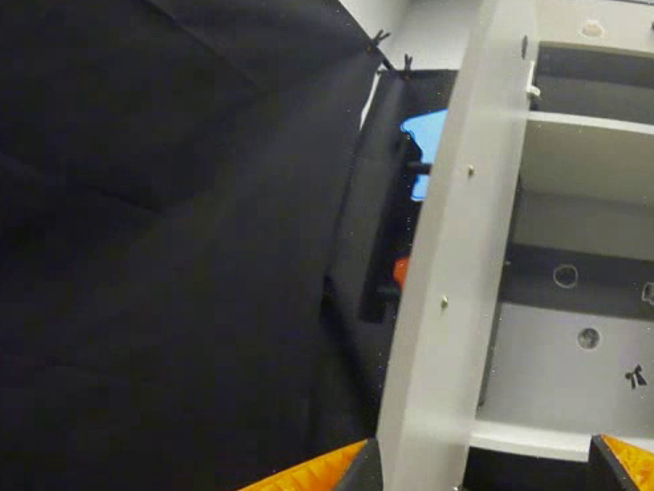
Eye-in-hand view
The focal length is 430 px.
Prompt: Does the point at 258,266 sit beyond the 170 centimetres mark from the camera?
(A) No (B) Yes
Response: A

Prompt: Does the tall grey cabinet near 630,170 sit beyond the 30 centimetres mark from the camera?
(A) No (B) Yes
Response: B

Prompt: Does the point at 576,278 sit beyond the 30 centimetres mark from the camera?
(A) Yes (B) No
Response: A

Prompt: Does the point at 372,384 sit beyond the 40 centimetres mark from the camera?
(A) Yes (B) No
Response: A

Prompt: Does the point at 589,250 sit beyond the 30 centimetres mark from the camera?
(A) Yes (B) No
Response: A

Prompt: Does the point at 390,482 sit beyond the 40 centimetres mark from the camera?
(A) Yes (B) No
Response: B

